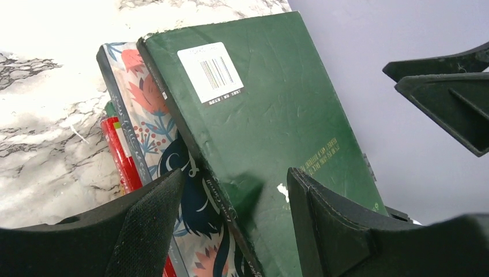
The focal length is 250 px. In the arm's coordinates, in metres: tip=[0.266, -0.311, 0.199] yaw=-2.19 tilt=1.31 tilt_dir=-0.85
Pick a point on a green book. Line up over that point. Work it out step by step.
Green book: at (238, 71)
Where the gripper would land: (234, 172)
Offset right in the image ≈ -0.006 m
Offset up in the image ≈ 0.065 m
Image right, in the arm's axes = (cos(yaw), sin(yaw)) = (cos(-2.19), sin(-2.19)) = (-0.580, -0.814)
Image up, in the arm's axes = (-sin(yaw), cos(yaw)) = (0.814, -0.580)
Move = offset right × image right + offset up × image up = -0.006 × (-0.580, -0.814) + 0.065 × (0.814, -0.580) = (0.056, -0.033) m
New position = tip + move = (0.266, -0.311) + (0.056, -0.033) = (0.322, -0.344) m
Distance to move = √(0.056² + (-0.033)²) = 0.065 m
Already lined up (within 0.02 m)? 0.065 ≥ 0.02, so no
